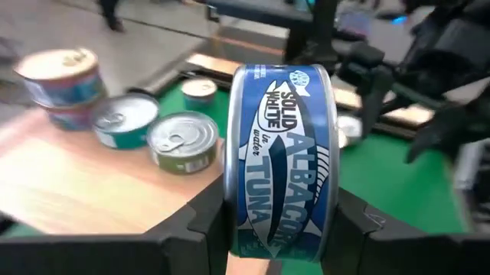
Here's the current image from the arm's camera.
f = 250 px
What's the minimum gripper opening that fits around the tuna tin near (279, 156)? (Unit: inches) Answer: 1.3 in.
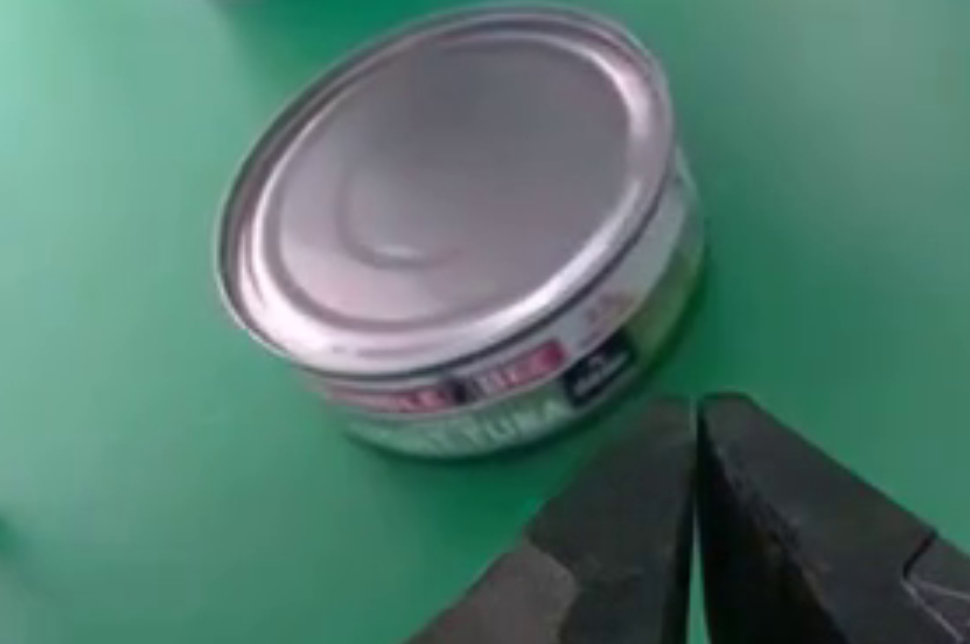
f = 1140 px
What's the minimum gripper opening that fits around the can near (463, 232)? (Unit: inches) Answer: 3.1 in.
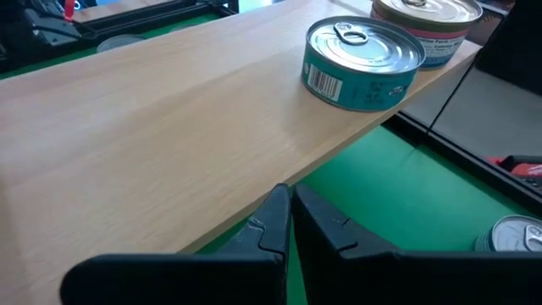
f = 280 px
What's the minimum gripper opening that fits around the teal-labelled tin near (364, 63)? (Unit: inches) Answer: 3.0 in.
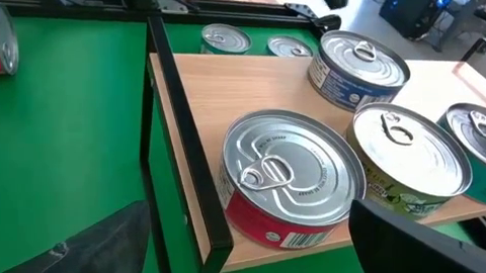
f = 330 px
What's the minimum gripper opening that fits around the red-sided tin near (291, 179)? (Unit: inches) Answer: 3.2 in.
